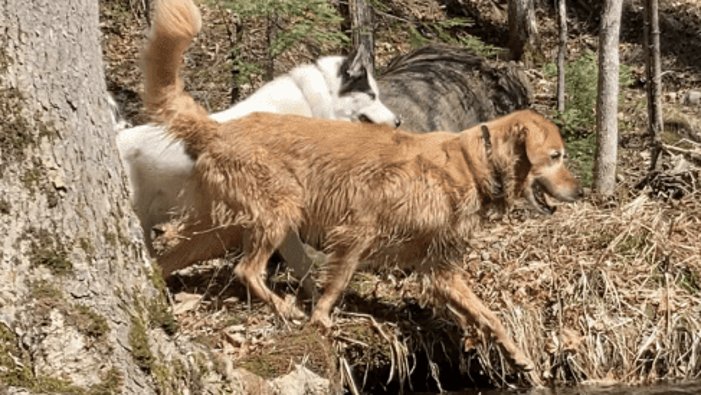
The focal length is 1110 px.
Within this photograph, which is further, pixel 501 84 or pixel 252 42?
pixel 252 42

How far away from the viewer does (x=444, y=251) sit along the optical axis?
769cm

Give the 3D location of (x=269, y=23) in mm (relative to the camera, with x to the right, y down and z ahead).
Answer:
(-769, -1659, 10752)

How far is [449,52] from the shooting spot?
11910 mm

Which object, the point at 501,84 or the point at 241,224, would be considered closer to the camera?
the point at 241,224

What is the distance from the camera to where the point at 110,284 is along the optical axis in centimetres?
545

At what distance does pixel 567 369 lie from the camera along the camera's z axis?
800 cm

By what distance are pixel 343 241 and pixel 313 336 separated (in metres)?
0.68

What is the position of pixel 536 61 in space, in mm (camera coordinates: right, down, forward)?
(2729, -1999, 16330)

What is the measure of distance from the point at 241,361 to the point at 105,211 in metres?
1.77

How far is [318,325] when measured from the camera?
7.58 m

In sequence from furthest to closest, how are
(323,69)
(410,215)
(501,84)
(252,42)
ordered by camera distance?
(252,42) > (501,84) > (323,69) > (410,215)

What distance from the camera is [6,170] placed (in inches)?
206

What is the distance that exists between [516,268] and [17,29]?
4.54m

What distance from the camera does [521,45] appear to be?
16.4 metres

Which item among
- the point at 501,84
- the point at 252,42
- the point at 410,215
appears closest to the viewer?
the point at 410,215

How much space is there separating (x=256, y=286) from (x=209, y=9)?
914cm

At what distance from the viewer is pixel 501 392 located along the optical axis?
776 cm

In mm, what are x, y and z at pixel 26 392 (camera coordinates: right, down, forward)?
(-1407, 849, 4878)

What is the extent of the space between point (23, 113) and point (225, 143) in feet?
7.70

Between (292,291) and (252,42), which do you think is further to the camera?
(252,42)

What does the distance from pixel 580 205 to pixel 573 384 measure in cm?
242

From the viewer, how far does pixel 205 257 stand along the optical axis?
7.98 m
